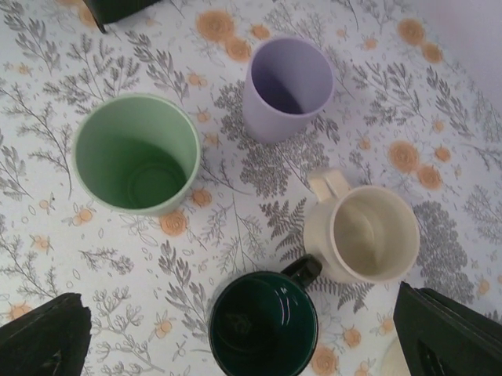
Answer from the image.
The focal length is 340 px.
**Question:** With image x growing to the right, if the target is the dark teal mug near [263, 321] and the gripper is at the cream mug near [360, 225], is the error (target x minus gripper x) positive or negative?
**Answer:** Negative

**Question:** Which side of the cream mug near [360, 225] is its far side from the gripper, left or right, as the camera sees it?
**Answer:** Right

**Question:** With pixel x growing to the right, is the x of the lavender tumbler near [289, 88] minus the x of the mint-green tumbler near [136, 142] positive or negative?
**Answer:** Positive

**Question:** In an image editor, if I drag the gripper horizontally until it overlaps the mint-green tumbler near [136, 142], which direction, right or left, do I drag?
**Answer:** Left

